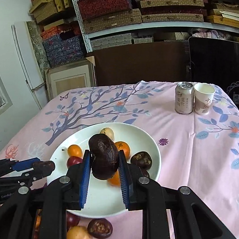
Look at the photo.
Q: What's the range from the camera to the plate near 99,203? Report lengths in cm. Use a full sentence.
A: The camera is separated from the plate near 99,203 by 22.8 centimetres.
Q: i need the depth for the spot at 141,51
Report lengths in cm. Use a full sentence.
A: Seen from the camera, the spot at 141,51 lies at a depth of 106.2 centimetres.
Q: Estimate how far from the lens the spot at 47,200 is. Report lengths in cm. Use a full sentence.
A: The range from the camera to the spot at 47,200 is 5.2 centimetres.
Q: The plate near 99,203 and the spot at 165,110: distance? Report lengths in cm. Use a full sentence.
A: The Euclidean distance from the plate near 99,203 to the spot at 165,110 measures 35.2 centimetres.
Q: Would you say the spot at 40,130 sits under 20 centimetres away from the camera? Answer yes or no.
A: No.
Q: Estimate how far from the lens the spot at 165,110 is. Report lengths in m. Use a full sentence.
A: Along the camera's viewing axis, the spot at 165,110 is 0.450 metres out.
